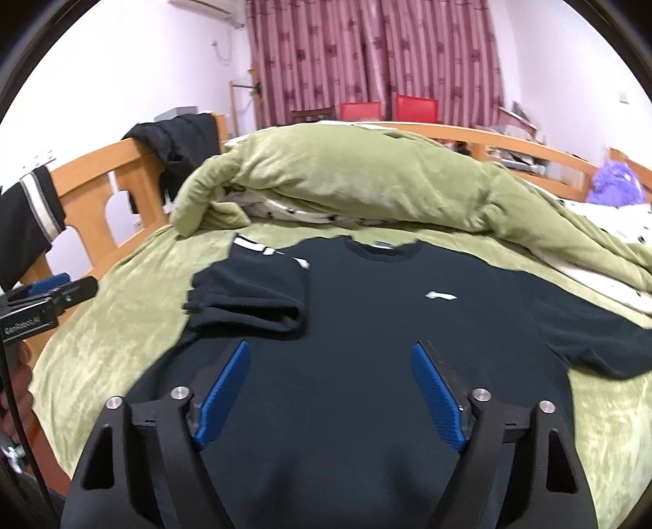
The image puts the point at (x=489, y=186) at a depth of 51.9 cm.
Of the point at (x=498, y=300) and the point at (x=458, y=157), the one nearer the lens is the point at (x=498, y=300).
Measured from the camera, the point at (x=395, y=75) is 157.8 cm away.
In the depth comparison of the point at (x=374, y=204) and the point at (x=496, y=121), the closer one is the point at (x=374, y=204).
